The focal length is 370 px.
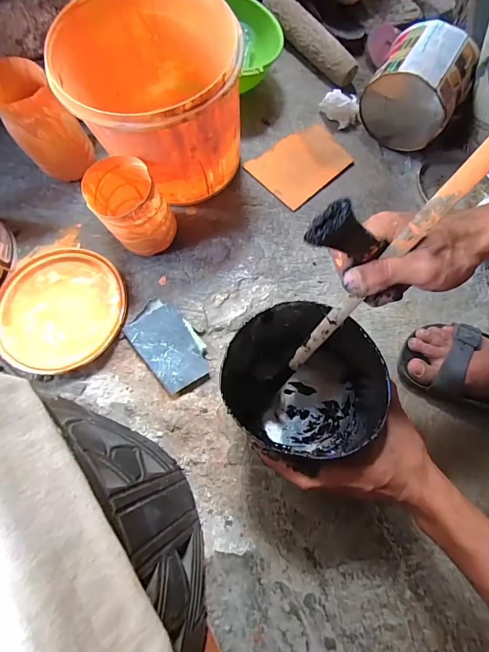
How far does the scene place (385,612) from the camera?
1.436 feet

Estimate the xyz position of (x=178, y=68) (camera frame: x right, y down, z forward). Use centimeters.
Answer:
(-10.0, -39.3, 53.8)

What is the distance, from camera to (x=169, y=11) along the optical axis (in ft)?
1.507

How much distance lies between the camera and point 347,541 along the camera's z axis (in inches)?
17.86

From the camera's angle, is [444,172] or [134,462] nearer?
[134,462]

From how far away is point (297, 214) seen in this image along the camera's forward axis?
576mm

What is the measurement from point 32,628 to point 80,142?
561 mm

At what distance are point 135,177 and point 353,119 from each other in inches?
16.91

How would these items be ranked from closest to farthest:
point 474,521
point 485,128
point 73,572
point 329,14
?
point 73,572, point 474,521, point 485,128, point 329,14

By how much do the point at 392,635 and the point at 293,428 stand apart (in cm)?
23.6

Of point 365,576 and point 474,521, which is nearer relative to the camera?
point 474,521

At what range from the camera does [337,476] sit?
1.127ft

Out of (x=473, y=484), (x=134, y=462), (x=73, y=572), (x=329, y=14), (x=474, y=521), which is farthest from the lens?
(x=329, y=14)

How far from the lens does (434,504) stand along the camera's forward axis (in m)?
0.334

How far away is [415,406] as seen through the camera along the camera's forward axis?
19.83 inches

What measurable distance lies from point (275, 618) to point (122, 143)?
0.564m

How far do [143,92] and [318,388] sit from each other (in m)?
0.518

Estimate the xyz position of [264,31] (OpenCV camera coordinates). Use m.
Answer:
(0.034, -0.518, 0.605)

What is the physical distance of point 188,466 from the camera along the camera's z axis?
1.666 ft

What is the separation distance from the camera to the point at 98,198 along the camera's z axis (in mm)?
488

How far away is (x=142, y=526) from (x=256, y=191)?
0.465 metres

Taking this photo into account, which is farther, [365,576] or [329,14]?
[329,14]

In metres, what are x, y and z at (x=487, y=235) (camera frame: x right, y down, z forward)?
(0.189, -0.071, 0.271)
